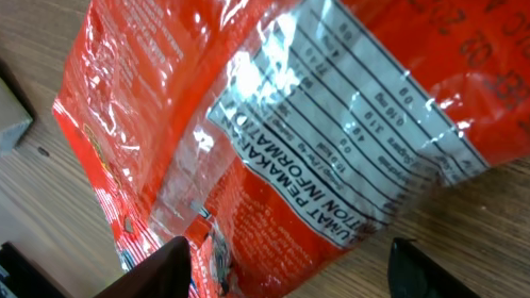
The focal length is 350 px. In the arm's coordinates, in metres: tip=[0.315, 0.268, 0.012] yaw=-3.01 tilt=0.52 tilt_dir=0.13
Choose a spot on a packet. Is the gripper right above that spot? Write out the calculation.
Packet: pixel (310, 76)
Where the gripper would land: (288, 253)
Offset right in the image ≈ 0.010 m
Offset up in the image ≈ 0.054 m
Image right, in the arm's axes = (cos(yaw), sin(yaw)) = (cos(-3.01), sin(-3.01)) = (-0.991, -0.131)
Image up, in the arm's axes = (-sin(yaw), cos(yaw)) = (0.131, -0.991)
Move = offset right × image right + offset up × image up = 0.010 × (-0.991, -0.131) + 0.054 × (0.131, -0.991) = (-0.003, -0.055) m
Target = tip + move = (0.315, 0.268) + (-0.003, -0.055) = (0.312, 0.213) m
Length of the move = √((-0.003)² + (-0.055)²) = 0.055 m
Lined up (within 0.02 m)? 0.055 ≥ 0.02, so no
